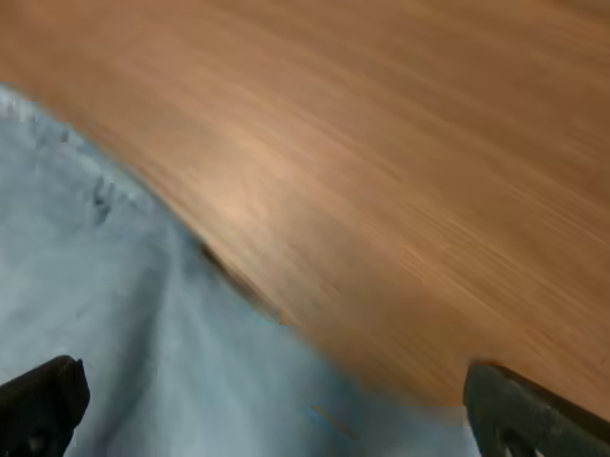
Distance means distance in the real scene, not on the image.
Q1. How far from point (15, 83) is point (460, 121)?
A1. ~0.372 m

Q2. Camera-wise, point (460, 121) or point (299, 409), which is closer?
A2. point (299, 409)

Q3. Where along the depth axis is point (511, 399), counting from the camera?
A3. ~0.081 m

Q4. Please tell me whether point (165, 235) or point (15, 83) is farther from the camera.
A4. point (15, 83)

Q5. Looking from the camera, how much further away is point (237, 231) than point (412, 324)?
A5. ~0.041 m

